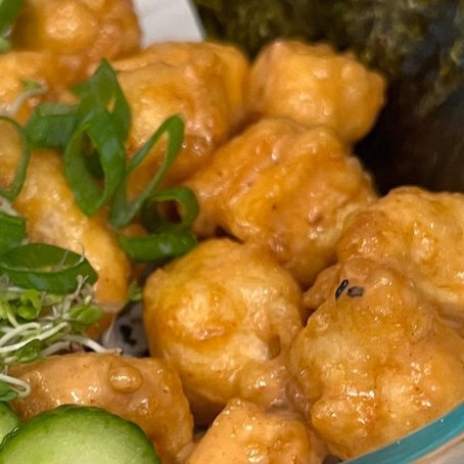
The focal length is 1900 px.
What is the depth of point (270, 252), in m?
0.43
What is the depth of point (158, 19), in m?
0.56
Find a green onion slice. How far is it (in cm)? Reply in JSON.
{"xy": [138, 158], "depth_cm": 43.3}
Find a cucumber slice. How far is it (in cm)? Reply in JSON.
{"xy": [75, 461], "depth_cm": 35.8}
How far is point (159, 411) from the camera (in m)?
0.39
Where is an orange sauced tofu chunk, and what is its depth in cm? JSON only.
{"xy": [445, 256], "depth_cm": 40.2}
